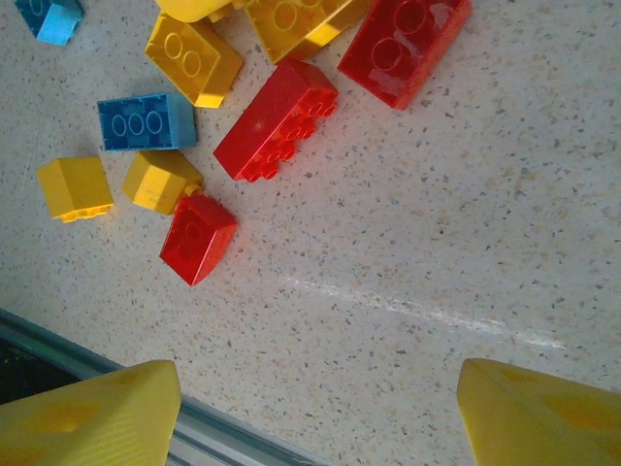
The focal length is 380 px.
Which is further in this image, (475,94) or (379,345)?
(379,345)

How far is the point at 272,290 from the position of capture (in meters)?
0.242

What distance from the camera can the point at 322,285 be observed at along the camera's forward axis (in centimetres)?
22.4

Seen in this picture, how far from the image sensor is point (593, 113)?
14.8 centimetres

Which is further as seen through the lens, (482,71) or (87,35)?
(87,35)

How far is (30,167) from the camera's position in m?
0.335

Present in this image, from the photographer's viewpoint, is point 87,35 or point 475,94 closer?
point 475,94

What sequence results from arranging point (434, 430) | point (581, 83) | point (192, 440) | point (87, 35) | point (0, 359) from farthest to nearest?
1. point (0, 359)
2. point (192, 440)
3. point (87, 35)
4. point (434, 430)
5. point (581, 83)

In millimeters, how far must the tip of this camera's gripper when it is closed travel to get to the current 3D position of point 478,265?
120

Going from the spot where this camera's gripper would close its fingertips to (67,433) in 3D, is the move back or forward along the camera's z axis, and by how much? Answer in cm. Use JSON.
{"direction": "back", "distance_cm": 3.3}

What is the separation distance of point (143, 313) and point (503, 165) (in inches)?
11.01

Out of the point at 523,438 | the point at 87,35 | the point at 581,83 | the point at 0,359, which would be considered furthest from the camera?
the point at 0,359

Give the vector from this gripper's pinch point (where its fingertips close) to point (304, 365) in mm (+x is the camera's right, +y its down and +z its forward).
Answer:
(-6, 48, 151)

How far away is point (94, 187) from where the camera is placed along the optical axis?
0.924 ft

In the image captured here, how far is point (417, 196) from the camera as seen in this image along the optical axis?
187 mm

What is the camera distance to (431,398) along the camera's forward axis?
8.20 inches

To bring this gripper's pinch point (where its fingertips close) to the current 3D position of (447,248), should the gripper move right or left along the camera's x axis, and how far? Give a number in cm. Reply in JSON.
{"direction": "right", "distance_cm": 6.5}

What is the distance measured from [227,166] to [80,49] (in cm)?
17.6

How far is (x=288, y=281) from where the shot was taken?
0.234 m

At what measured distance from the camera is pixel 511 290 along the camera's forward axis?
17.7 centimetres

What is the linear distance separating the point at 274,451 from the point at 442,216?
22.2 centimetres

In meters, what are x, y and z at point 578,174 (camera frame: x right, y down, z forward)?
(0.110, -0.026, 0.155)

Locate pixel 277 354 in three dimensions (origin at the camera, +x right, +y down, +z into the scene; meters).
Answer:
(-0.023, 0.078, 0.253)

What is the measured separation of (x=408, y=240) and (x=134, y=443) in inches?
5.98

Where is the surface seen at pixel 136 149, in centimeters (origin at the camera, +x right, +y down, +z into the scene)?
(-10.9, -5.4, 23.4)

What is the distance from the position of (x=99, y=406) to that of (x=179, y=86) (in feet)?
0.603

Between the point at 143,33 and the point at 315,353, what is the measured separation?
23.2cm
